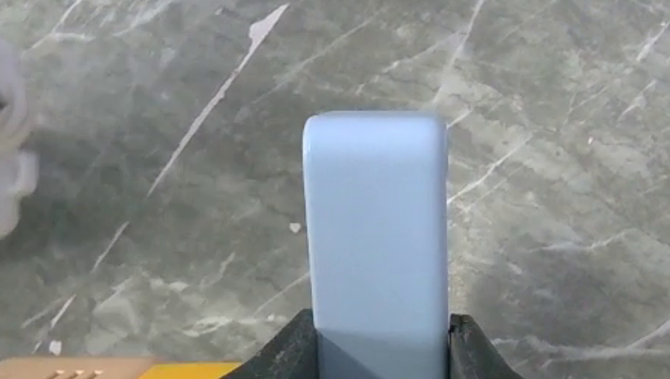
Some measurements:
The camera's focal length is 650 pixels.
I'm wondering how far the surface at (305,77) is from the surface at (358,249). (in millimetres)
162 millimetres
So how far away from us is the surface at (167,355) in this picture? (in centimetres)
26.3 centimetres
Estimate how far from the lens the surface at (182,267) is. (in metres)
0.272 metres
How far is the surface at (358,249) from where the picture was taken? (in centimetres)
12.2 centimetres
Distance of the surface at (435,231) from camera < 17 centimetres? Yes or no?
yes
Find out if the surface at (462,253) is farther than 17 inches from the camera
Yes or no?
no
